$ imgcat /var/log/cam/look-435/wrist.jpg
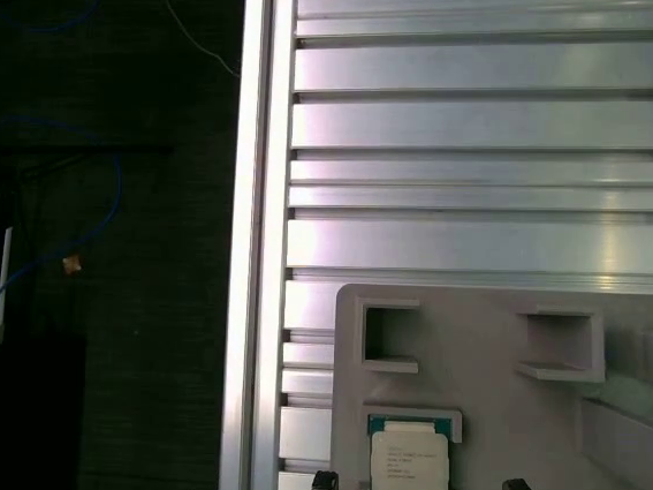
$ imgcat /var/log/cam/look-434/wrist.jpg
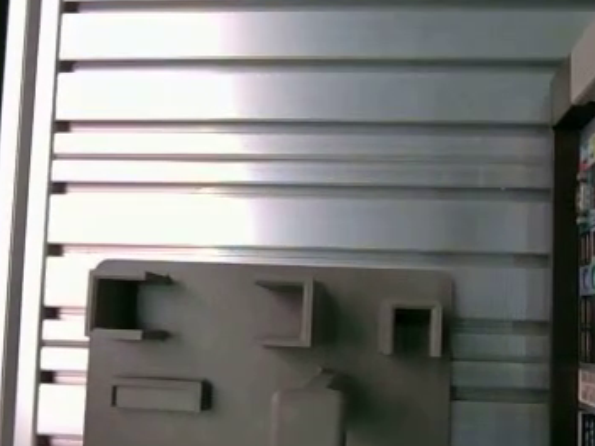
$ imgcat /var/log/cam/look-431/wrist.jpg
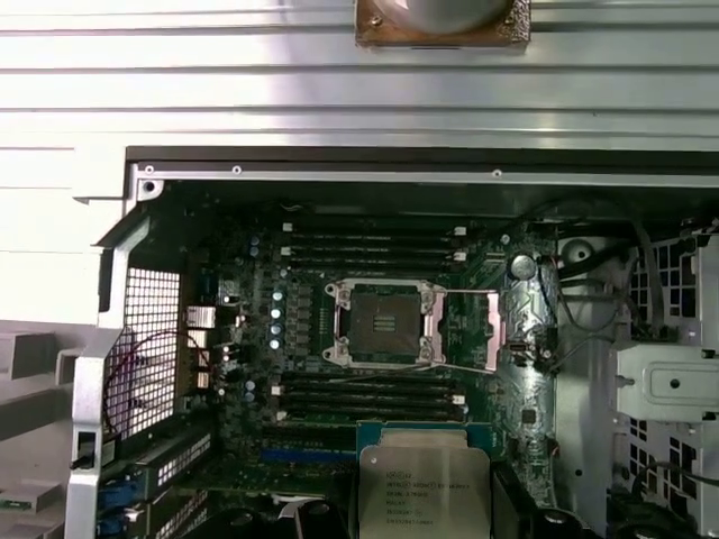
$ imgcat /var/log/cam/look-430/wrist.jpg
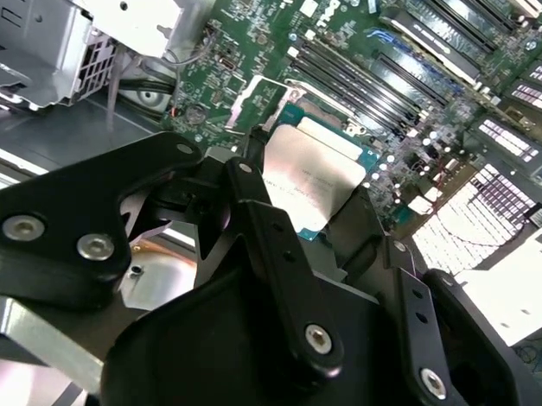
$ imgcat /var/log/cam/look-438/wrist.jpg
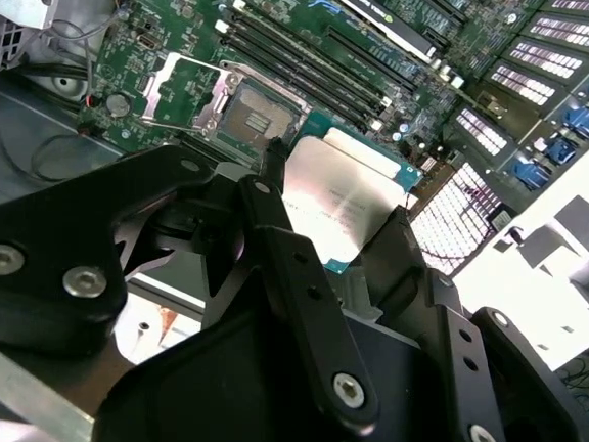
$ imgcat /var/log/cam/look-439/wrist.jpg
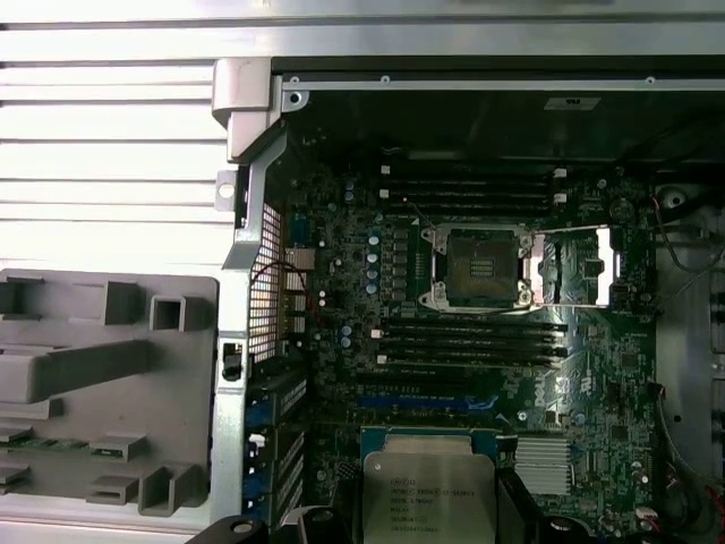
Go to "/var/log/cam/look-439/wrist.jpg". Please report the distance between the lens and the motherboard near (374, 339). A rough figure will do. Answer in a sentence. Looking through the camera, the motherboard near (374, 339) is about 37 cm away.
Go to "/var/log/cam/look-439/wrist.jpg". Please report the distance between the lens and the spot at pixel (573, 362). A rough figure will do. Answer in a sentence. The camera depth at the spot at pixel (573, 362) is 37 cm.
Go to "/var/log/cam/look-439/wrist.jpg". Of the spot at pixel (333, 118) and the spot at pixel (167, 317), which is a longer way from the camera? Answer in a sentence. Between the spot at pixel (333, 118) and the spot at pixel (167, 317), the object deeper in the scene is the spot at pixel (167, 317).
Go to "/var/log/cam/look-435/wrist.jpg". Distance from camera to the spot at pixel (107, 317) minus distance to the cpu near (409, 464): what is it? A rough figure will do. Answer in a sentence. Seen from the camera, the spot at pixel (107, 317) lies further off than the cpu near (409, 464) by about 89 cm.
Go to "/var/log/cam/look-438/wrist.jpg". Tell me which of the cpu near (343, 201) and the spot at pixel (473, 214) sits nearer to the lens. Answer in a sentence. Measured from the camera, the closer of the cpu near (343, 201) and the spot at pixel (473, 214) is the cpu near (343, 201).
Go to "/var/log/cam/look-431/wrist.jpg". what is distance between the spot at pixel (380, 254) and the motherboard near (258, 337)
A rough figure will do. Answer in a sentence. Measured point to point, the spot at pixel (380, 254) and the motherboard near (258, 337) are 13 cm apart.
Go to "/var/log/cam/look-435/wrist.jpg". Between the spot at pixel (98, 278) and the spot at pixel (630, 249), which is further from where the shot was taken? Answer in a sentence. In terms of distance to the camera, between the spot at pixel (630, 249) and the spot at pixel (98, 278) the larger belongs to the spot at pixel (98, 278).
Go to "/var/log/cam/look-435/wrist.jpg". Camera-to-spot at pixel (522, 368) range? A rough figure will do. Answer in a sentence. The depth of the spot at pixel (522, 368) is 26 cm.
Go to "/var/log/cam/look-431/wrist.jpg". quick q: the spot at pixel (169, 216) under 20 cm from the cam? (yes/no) No
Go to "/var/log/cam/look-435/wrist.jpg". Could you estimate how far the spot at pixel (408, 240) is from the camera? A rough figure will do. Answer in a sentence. The range from the camera to the spot at pixel (408, 240) is 29 cm.
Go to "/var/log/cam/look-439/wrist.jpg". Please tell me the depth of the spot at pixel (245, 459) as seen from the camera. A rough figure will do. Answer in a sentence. In camera coordinates, the spot at pixel (245, 459) has a depth of 24 cm.
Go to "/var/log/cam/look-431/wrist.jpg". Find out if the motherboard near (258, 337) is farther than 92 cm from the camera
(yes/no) No
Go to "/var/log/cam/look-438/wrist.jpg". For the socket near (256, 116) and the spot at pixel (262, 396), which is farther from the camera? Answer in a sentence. Between the socket near (256, 116) and the spot at pixel (262, 396), the more distant from the lens is the socket near (256, 116).
